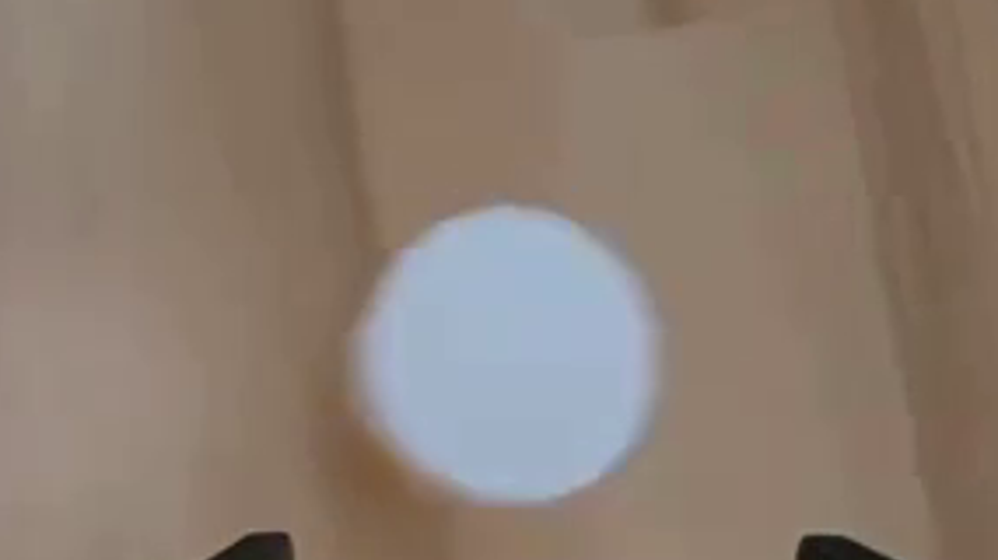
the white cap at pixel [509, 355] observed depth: 17 centimetres
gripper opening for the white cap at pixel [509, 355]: 5 centimetres
